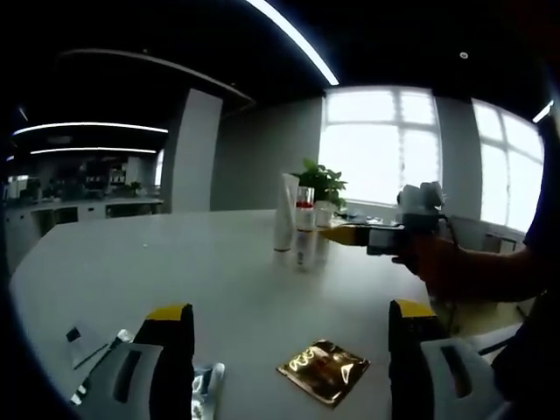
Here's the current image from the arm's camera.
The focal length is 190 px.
Determine whether the surface at (142, 165) is positioned at a distance of less than 10 meters from the camera.
yep
Which sits in front relative to the camera, the surface at (272, 367) or the surface at (372, 171)?
the surface at (272, 367)
What distance separates the surface at (272, 367) from the surface at (227, 143)?
3.97 meters
